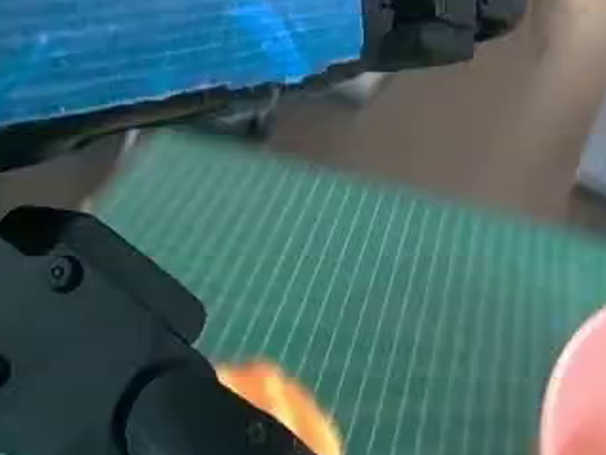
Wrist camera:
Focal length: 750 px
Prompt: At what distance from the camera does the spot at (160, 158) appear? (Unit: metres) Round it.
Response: It's roughly 0.44 m from the lens.

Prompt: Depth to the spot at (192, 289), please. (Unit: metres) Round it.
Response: I'd estimate 0.36 m.

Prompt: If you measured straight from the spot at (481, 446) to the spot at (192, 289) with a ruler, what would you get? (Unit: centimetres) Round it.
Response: It's about 15 cm.

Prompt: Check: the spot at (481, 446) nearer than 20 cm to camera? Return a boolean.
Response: false

